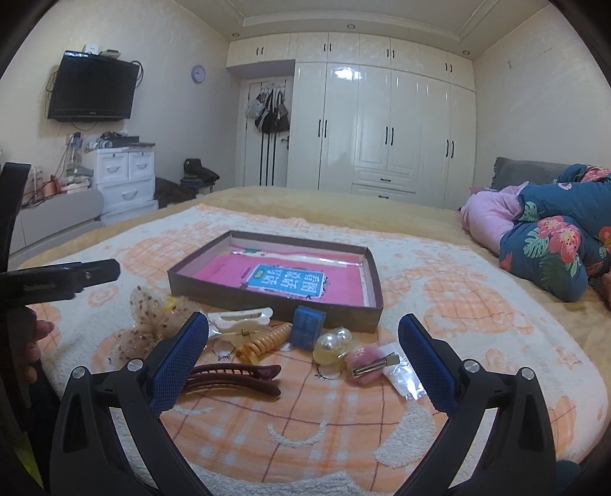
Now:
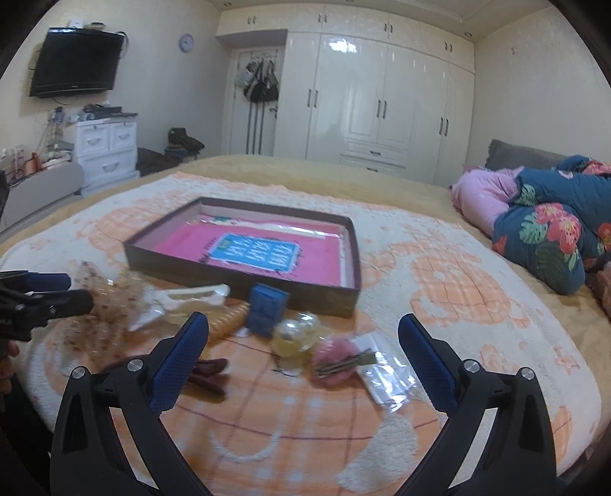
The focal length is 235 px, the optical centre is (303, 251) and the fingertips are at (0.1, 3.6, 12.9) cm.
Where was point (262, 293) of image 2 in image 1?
[303, 313]
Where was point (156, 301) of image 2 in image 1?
[211, 322]
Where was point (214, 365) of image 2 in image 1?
[271, 370]
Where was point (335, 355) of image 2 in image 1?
[366, 359]
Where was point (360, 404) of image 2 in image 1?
[387, 397]
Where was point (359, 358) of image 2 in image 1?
[385, 360]
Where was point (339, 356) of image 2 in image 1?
[370, 359]
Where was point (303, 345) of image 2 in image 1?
[341, 353]
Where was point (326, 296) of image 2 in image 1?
[353, 314]
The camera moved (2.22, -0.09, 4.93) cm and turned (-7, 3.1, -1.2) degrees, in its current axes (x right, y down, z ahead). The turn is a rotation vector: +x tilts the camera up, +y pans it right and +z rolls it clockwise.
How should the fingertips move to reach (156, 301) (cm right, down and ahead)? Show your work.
In image 1: (211, 322)
Lens distortion: too large to triangulate
Estimated depth ≈ 18.6 cm
Right of the camera ≈ -13.8 cm
Down from the camera ≈ 4.7 cm
From the fingertips = (right, down, depth) − fingertips = (-13.8, 4.7, 18.6) − (0.1, 3.6, 12.9) = (-13.9, 1.1, 5.7) cm
If I closed now, would that point be between the fingertips? no
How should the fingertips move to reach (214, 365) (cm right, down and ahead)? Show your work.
In image 1: (271, 370)
Lens distortion: too large to triangulate
Estimated depth ≈ 13.8 cm
Right of the camera ≈ -6.0 cm
Down from the camera ≈ 7.8 cm
From the fingertips = (right, down, depth) − fingertips = (-6.0, 7.8, 13.8) − (0.1, 3.6, 12.9) = (-6.1, 4.2, 0.9) cm
If I closed now, would that point be between the fingertips? no
